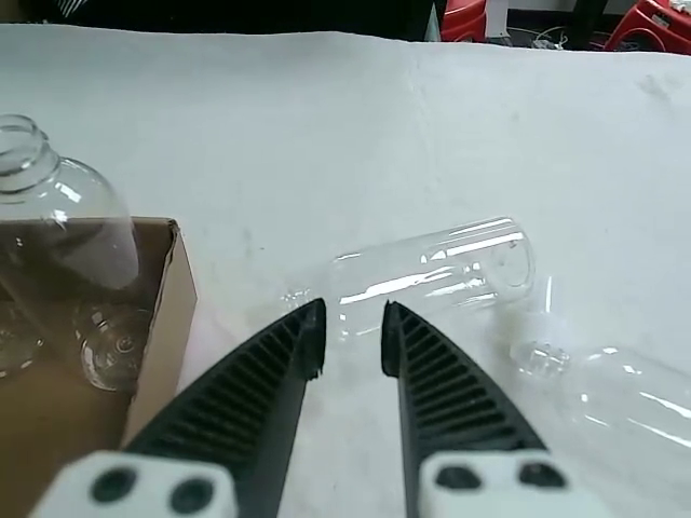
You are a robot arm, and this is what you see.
Operator: Estimate how far from the lens the upright bottle at (43, 206) is. Give it in m. Round it. Format: JSON
Robot: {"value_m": 0.13}
Operator: Estimate how far from the lens the spot at (552, 468) is. Give it in m. Round it. Format: JSON
Robot: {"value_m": 0.08}
Operator: Estimate how far from the lens the spot at (496, 322) is. Give it in m. Round it. Format: JSON
Robot: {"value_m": 0.23}
Operator: Estimate how far from the lens the spot at (121, 101) is. Give it in m. Round it. Format: JSON
Robot: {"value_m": 0.32}
Operator: Estimate how far from the lens the spot at (13, 461) is. Give it in m. Round it. Format: JSON
Robot: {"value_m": 0.18}
Operator: Estimate how far from the lens the spot at (178, 492) is. Give it in m. Round it. Format: JSON
Robot: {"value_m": 0.07}
